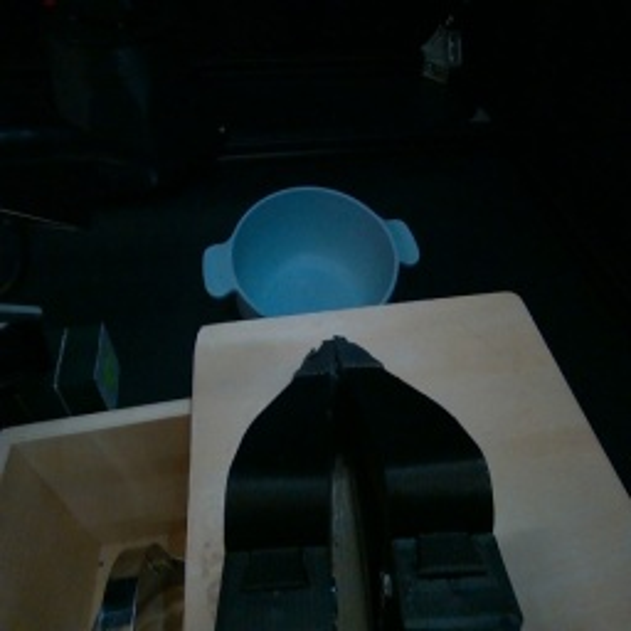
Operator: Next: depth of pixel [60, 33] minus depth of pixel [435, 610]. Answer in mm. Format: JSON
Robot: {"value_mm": 319}
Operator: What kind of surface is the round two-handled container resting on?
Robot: A dark, flat surface
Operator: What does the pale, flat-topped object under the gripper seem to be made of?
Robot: Light-coloured wood
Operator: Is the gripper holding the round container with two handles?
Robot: No
